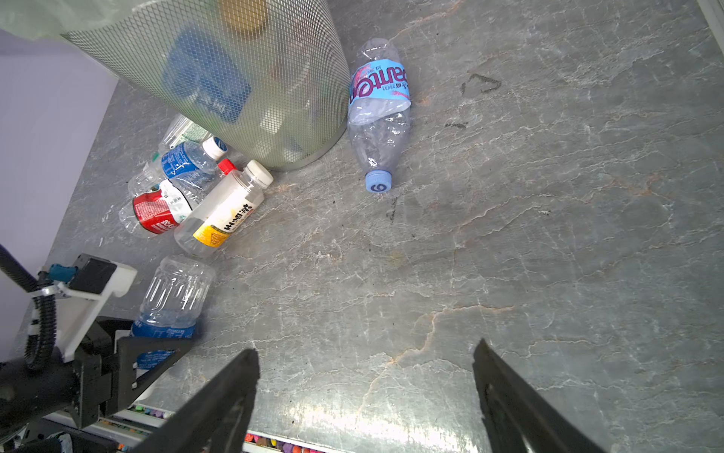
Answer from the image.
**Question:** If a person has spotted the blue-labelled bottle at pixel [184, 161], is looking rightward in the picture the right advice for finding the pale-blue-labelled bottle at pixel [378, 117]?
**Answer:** yes

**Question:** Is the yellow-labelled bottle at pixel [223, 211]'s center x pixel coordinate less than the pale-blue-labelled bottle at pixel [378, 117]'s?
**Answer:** yes

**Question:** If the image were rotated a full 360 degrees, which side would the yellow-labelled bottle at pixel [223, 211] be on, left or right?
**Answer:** left

